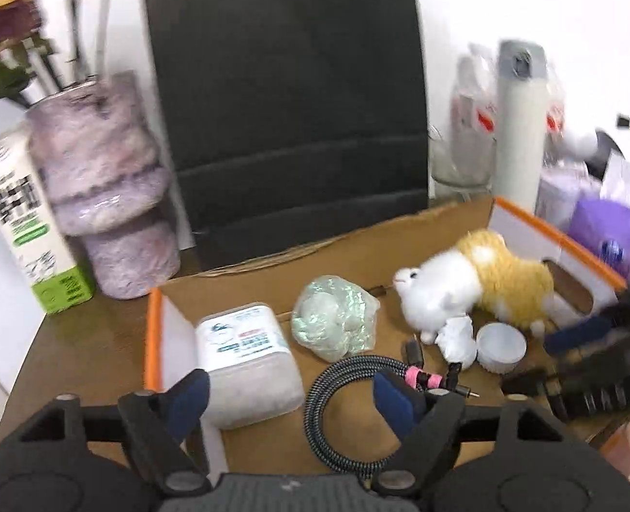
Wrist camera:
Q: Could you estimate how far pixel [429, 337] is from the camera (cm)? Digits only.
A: 25.7
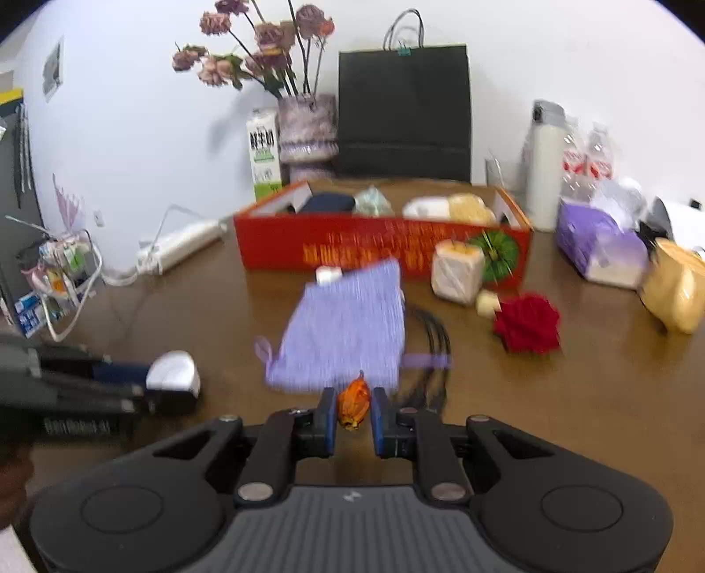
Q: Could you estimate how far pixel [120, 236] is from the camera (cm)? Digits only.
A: 118.6
